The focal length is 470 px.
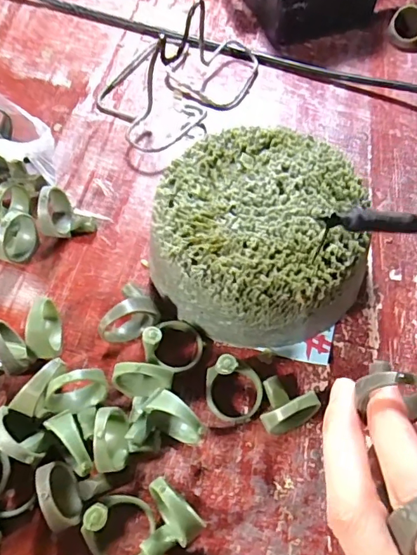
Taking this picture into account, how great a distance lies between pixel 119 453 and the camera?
20.0cm

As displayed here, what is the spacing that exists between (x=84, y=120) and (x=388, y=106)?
19.5 centimetres

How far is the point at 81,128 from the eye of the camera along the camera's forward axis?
302mm

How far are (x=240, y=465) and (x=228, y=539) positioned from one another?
0.03 m

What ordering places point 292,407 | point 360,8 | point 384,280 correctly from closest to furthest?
point 292,407
point 384,280
point 360,8

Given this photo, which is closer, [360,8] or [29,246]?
[29,246]

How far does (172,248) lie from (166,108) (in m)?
0.13

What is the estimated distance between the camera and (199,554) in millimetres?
188

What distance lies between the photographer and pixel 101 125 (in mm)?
302

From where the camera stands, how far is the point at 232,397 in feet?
0.72

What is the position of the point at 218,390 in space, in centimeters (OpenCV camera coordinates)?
(0.6, 5.4, 21.9)

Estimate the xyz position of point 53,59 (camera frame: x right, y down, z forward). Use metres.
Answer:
(-0.101, -0.144, 0.330)

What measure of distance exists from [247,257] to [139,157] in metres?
0.12

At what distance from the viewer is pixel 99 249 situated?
0.854 ft

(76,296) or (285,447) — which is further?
(76,296)

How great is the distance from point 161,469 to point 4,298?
0.12 meters

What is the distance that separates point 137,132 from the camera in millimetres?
298

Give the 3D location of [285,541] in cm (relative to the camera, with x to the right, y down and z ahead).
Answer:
(3.3, 11.0, 18.9)

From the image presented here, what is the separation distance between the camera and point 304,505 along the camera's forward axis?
0.20m

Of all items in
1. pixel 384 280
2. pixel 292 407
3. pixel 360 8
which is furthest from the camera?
pixel 360 8

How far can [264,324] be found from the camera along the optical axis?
8.31 inches

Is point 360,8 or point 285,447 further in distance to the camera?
point 360,8

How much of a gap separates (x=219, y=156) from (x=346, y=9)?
174mm
